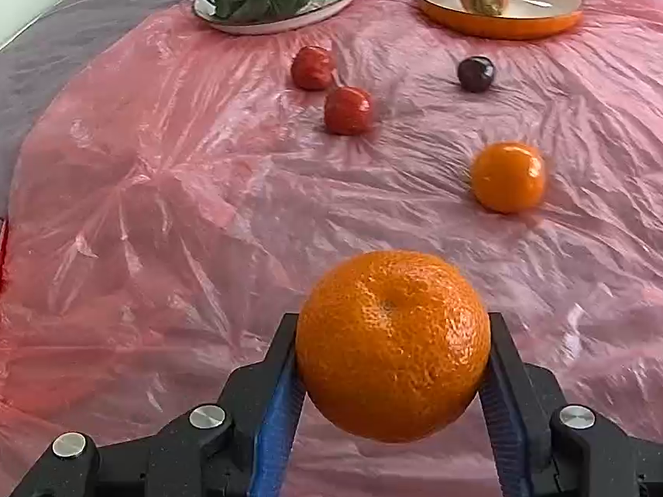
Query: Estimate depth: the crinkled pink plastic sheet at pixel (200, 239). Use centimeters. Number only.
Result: 23.9
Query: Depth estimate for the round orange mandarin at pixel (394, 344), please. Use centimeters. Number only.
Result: 9.2
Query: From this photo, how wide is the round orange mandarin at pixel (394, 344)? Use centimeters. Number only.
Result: 4.2
